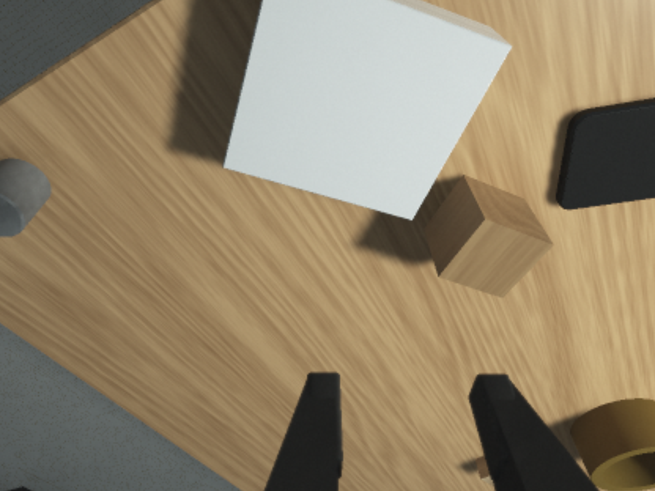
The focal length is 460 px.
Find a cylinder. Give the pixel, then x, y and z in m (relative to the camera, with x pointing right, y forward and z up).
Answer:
(5, 197), at (-0.184, 0.255, 0.028)

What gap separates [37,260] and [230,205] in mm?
158

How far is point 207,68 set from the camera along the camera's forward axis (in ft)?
0.812

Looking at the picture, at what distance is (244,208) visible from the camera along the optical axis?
308 millimetres

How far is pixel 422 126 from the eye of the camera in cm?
23.5

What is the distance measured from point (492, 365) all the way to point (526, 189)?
0.193 meters

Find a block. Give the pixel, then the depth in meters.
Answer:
[485,238], 0.267 meters

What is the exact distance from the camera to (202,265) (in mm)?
340

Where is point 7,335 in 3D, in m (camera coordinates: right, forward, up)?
(-1.031, 1.442, -0.290)

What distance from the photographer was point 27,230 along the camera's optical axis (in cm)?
31.5

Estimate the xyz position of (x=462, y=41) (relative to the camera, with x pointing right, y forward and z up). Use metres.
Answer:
(0.061, 0.208, 0.093)

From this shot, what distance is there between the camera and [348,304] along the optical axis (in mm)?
370

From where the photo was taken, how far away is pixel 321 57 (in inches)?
8.31

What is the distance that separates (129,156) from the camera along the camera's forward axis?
0.281 m

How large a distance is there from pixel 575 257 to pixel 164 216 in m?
0.298

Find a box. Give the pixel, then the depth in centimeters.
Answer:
(356, 87), 22.1 centimeters
